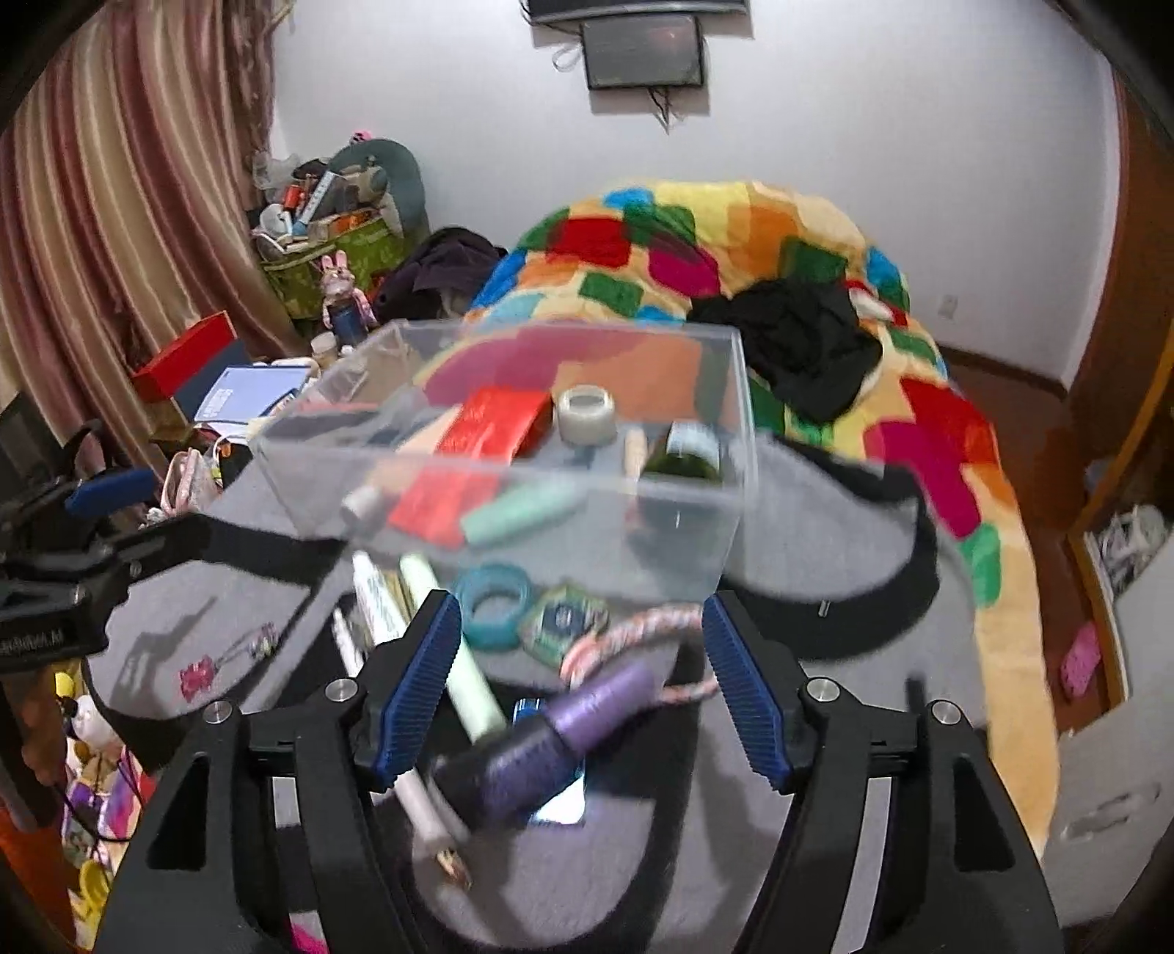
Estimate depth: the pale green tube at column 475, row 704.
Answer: 15.5 centimeters
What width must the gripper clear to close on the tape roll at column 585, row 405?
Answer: 3.7 centimeters
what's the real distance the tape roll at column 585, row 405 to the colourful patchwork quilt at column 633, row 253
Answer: 56.0 centimeters
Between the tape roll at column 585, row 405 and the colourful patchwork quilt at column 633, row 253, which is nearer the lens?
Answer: the tape roll
